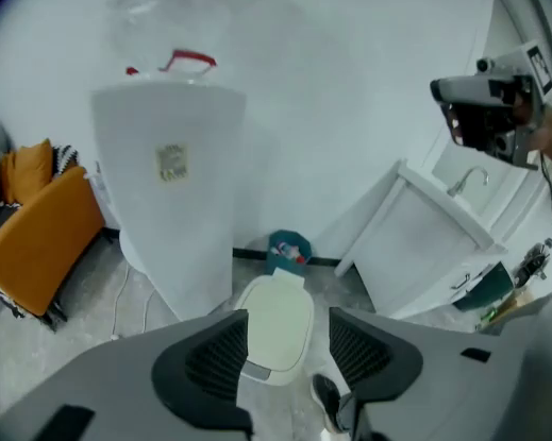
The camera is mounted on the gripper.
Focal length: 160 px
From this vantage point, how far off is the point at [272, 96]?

48.6 centimetres

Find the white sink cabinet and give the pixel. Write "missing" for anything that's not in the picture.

[425, 244]

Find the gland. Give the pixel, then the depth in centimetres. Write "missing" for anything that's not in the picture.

missing

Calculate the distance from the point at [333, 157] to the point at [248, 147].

35.0 centimetres

